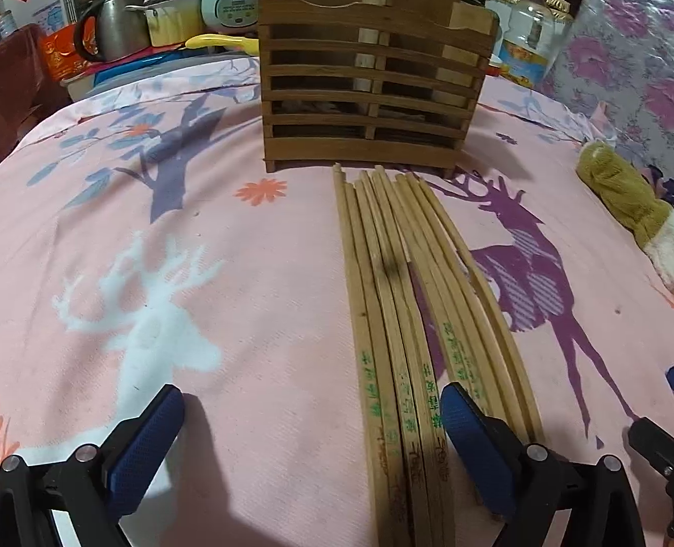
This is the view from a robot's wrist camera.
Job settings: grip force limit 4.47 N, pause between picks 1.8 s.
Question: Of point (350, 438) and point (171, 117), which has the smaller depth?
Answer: point (350, 438)

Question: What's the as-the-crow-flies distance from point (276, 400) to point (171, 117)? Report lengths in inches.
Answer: 11.1

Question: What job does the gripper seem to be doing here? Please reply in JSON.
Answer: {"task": "picking up chopsticks, possibly to put them in the wooden holder", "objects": ["chopsticks", "slatted wooden holder"]}

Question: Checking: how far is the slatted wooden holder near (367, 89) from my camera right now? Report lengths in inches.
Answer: 6.8

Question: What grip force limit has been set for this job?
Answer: The grip force limit is set to 4.47 N.

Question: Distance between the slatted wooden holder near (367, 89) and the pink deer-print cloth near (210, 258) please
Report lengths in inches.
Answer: 5.4

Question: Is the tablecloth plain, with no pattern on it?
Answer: No, it's patterned.

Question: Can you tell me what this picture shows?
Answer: A two-fingered gripper is over a table with a pink deer-print cloth, where a bunch of wooden chopsticks lies in front of a slatted wooden holder.

